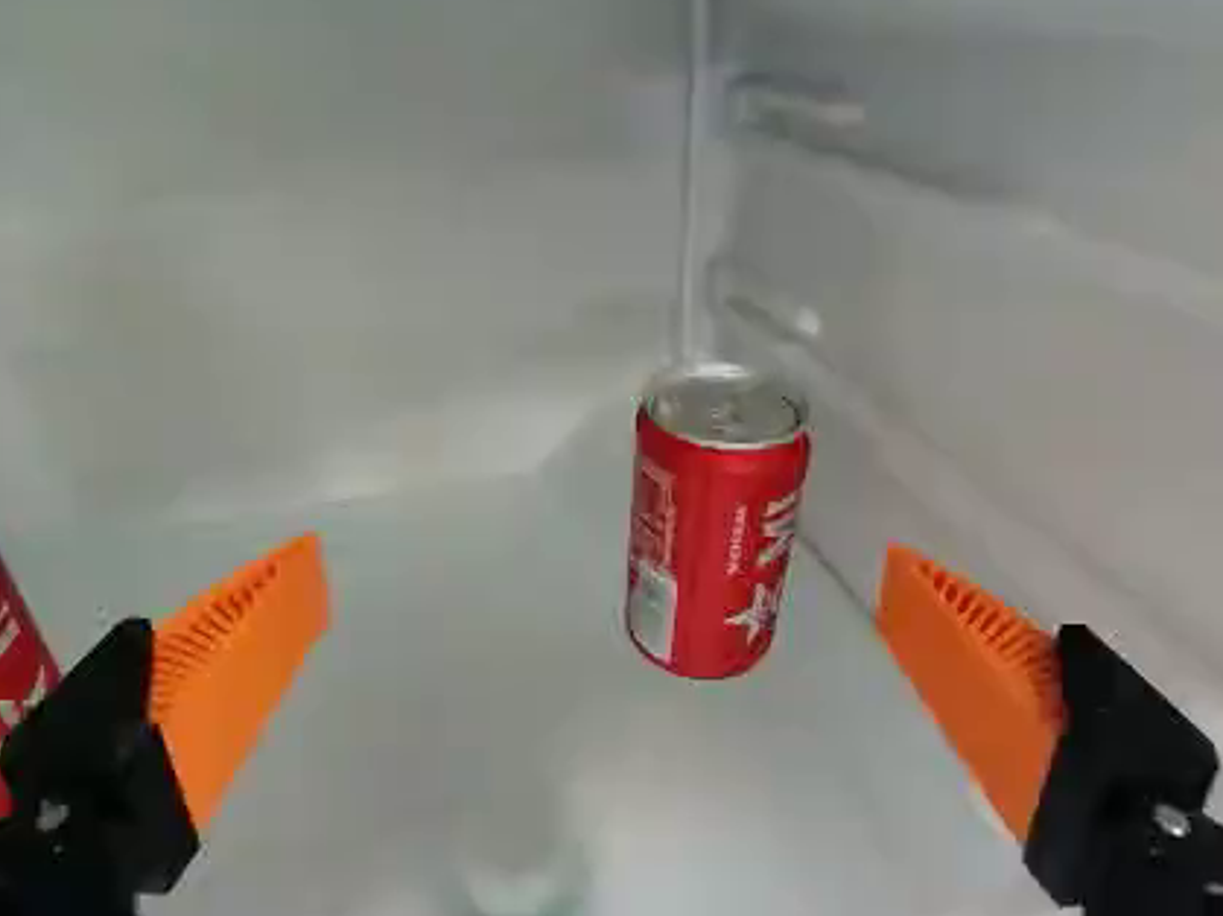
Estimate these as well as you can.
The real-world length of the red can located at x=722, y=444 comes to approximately 11.0 cm.
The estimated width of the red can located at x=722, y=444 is 5.2 cm.
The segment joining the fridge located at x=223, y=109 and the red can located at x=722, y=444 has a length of 24.1 cm.
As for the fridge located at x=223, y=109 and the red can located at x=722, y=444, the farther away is the fridge.
